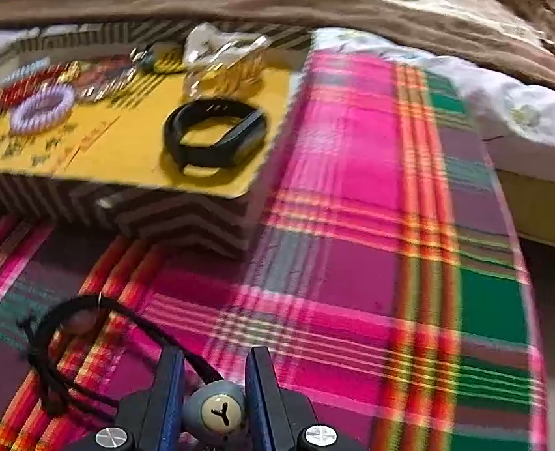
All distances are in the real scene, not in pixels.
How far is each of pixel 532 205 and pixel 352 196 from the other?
1.706ft

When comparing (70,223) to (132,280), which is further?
(70,223)

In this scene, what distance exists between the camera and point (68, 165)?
0.213 metres

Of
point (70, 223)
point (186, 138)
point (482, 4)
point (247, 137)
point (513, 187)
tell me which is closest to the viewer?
point (70, 223)

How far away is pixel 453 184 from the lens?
222mm

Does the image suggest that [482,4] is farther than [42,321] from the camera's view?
Yes

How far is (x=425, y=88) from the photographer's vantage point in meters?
0.320

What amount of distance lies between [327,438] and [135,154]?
0.634ft

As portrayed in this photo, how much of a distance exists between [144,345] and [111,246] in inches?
2.22

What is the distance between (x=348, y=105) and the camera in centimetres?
28.2

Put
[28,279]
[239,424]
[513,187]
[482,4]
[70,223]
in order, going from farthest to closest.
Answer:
[482,4], [513,187], [70,223], [28,279], [239,424]

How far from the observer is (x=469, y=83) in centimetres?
49.9

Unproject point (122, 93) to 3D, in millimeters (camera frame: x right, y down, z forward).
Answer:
(-115, -104, 281)

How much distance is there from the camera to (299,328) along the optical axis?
149mm

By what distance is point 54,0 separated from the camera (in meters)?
0.675

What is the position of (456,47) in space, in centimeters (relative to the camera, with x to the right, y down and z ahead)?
(33.8, -32.5, 63.2)

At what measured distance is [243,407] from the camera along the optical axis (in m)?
0.101

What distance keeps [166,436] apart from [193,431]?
1.12 inches

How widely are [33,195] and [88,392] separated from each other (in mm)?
102

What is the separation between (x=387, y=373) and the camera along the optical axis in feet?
0.448

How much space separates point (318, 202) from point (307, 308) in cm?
6.4

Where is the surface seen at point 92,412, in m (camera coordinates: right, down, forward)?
(-0.062, 0.064, 0.116)
